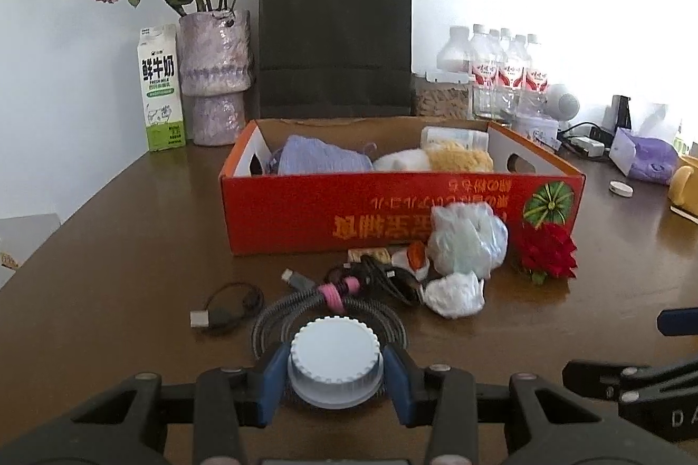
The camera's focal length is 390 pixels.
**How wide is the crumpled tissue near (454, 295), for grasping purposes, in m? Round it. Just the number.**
0.03

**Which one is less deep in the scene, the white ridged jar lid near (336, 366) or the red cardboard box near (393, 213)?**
white ridged jar lid

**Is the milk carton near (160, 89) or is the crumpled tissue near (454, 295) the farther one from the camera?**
milk carton

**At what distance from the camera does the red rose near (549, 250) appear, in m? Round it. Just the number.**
0.28

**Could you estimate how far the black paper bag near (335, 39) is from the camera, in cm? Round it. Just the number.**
58

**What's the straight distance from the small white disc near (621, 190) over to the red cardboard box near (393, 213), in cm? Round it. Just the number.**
42

